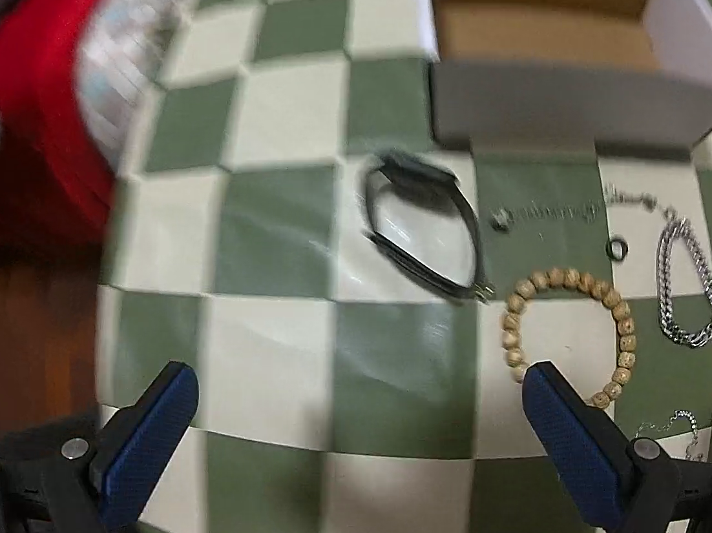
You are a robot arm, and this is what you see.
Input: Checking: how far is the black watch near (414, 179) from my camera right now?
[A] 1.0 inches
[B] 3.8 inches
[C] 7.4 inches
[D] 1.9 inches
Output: C
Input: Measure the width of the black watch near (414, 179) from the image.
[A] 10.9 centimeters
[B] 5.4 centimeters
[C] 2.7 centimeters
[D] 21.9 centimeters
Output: B
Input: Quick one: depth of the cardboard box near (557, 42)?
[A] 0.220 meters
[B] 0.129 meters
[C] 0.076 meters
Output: A
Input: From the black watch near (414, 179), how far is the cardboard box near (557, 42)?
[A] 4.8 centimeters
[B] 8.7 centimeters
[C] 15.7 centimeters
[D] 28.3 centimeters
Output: C
